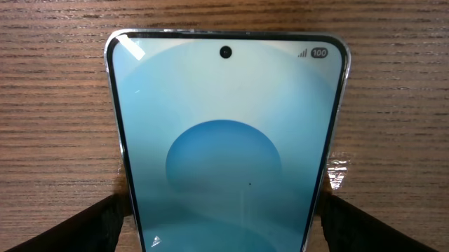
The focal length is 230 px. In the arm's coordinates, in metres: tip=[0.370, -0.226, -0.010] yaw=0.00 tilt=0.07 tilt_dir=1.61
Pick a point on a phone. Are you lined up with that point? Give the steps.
Phone: at (226, 95)
Spot straight below the gripper: (222, 207)
Gap right in the picture: about 0.001 m
Gap up in the picture: about 0.050 m
Picture right, in the arm's axes = (cos(yaw), sin(yaw)) = (cos(0.00), sin(0.00)) = (1.000, 0.000)
Picture up, in the arm's axes = (-sin(yaw), cos(yaw)) = (0.000, 1.000)
Move = gap right * picture right + gap up * picture up = 0.001 * (1.000, 0.000) + 0.050 * (0.000, 1.000) = (0.001, 0.050) m
Goal = tip + move = (0.370, -0.226) + (0.001, 0.050) = (0.371, -0.176) m
Distance to move = sqrt(0.001^2 + 0.050^2) = 0.050 m
Lined up (within 0.02 m)? 0.050 >= 0.02, so no
